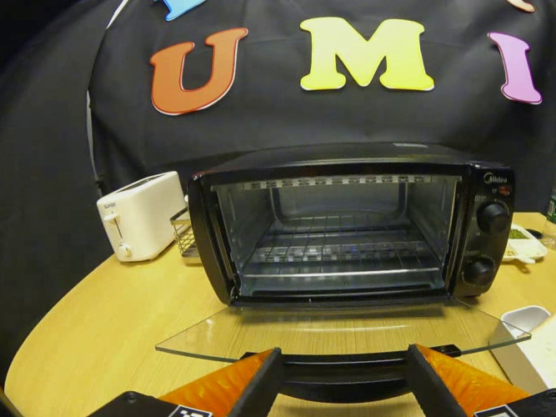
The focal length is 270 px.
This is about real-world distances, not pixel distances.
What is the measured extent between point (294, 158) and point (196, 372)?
0.269m

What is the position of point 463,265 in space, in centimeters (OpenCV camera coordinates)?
(18.3, 6.1, 21.2)

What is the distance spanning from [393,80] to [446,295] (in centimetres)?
53.7

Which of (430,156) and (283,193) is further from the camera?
(283,193)

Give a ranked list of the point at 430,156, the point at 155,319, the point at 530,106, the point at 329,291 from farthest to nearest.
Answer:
the point at 530,106 > the point at 155,319 > the point at 329,291 > the point at 430,156

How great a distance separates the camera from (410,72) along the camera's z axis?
0.496 m

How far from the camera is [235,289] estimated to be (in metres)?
0.296

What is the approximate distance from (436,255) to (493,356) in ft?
0.481

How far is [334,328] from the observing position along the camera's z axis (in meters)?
0.258

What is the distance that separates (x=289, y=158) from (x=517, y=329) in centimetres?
28.7

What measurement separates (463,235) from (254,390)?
230 mm

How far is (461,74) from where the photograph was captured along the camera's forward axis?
461mm

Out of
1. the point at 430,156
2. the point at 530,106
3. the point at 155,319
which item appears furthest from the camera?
the point at 530,106

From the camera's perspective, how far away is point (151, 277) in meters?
0.428

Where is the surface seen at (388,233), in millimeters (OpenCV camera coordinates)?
(164, 41, 368)

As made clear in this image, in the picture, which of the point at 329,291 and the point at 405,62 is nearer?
the point at 329,291

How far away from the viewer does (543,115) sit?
1.365 feet

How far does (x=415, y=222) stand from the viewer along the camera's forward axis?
351 millimetres

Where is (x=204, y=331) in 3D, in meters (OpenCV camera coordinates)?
(-0.099, 0.162, 0.286)

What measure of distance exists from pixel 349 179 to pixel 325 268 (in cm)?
14.9

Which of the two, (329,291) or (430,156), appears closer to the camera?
(430,156)

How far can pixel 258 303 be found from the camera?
286 millimetres

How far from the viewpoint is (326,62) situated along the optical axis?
0.531m
